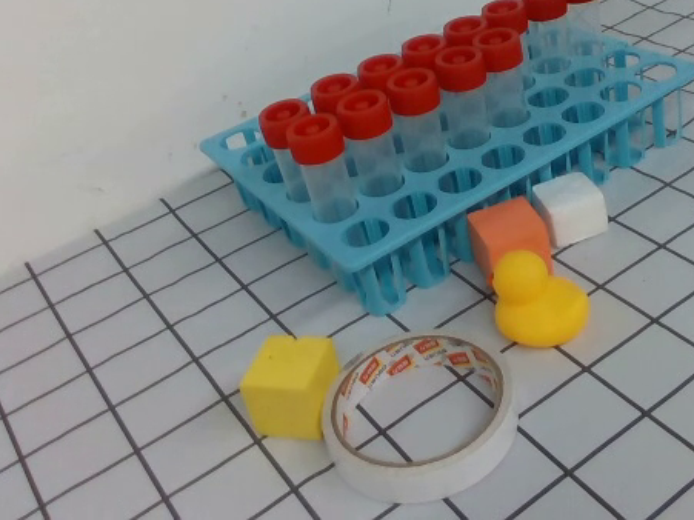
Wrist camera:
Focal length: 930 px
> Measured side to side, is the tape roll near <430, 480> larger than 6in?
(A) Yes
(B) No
(B) No
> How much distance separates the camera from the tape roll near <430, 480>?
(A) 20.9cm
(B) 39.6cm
(B) 39.6cm
